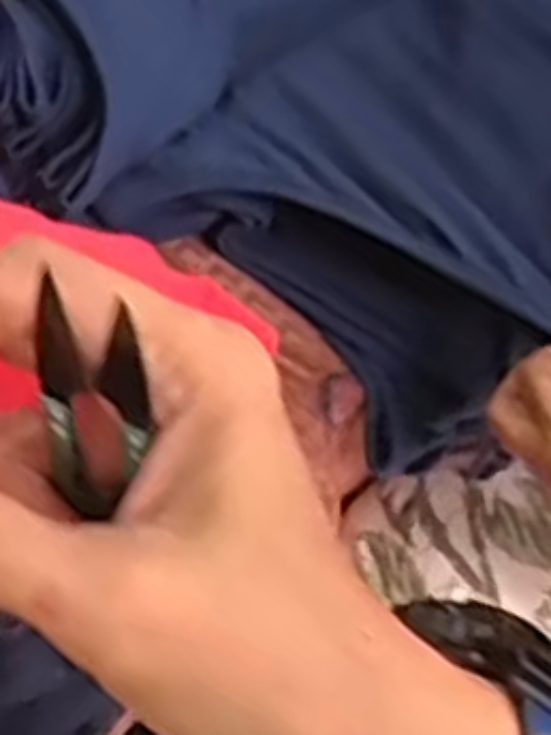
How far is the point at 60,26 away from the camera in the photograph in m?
0.69

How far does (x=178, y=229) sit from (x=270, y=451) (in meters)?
0.47

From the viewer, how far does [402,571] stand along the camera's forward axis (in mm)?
822

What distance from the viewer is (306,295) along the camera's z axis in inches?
28.17

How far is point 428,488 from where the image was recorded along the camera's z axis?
0.85 metres

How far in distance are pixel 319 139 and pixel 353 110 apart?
0.04m

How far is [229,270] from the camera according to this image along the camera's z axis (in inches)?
28.46

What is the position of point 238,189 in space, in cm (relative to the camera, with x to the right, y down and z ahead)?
(-2.0, -9.4, 69.4)

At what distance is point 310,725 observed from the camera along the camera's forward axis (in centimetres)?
25.1

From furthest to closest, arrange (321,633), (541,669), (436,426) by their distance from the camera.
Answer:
(436,426) → (541,669) → (321,633)

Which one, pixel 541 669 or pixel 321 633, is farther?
pixel 541 669

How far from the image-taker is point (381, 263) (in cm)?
69.7

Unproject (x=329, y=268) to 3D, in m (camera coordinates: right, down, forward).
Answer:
(0.029, -0.053, 0.712)

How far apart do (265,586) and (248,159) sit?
48.3cm

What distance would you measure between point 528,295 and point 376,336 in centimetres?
9.6

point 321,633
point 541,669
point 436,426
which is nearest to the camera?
point 321,633

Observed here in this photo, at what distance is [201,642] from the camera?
240 mm

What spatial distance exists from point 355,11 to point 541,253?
266mm

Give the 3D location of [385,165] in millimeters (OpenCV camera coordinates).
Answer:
(59, -109, 720)

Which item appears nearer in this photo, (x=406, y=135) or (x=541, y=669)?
(x=541, y=669)

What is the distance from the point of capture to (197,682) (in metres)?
0.24

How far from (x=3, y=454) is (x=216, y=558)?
57 millimetres
